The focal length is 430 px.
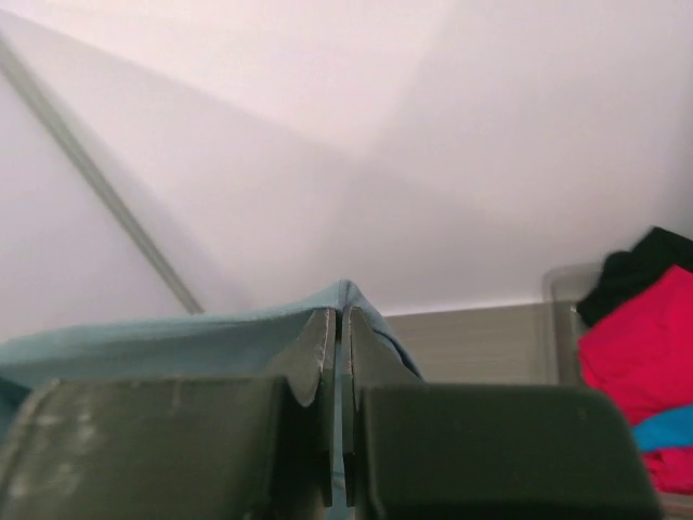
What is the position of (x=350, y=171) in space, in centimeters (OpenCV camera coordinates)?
(0.4, -16.9, 81.7)

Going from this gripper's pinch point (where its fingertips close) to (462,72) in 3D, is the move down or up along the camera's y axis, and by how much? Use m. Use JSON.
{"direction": "up", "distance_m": 0.308}

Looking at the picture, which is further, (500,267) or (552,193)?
(500,267)

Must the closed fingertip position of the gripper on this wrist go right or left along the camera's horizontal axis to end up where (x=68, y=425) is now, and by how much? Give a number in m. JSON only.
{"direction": "left", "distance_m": 0.019}

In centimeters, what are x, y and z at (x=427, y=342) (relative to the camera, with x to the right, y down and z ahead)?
(16.7, 17.6, 89.4)

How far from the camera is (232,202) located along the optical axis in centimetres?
94.4

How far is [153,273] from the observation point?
3.666 ft

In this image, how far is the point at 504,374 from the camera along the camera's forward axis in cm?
76.8

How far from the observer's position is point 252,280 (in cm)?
109.0

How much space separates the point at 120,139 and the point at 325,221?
1.580 ft

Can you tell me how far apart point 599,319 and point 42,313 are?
107.7 cm

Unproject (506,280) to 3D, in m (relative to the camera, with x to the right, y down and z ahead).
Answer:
(0.328, 0.043, 0.879)

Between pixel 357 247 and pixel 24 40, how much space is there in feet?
2.55

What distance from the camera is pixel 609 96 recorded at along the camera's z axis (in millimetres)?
621

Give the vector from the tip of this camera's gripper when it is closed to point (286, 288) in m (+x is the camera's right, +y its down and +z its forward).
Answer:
(-0.154, 0.056, 0.928)

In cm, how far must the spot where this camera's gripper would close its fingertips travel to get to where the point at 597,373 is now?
63.7

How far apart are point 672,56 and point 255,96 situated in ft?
2.12

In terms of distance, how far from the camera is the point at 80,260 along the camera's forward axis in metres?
0.94

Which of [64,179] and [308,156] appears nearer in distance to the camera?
[308,156]

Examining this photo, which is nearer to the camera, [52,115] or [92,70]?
[92,70]

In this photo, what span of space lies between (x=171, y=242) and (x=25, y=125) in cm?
38.5

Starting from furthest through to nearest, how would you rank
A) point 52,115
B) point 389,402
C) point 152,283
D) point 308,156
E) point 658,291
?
point 152,283 → point 52,115 → point 308,156 → point 658,291 → point 389,402

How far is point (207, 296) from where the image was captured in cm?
118.6

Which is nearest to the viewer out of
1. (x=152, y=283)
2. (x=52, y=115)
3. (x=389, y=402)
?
(x=389, y=402)

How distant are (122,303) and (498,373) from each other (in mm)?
867

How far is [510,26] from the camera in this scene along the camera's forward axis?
599mm

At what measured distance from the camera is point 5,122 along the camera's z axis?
845 mm
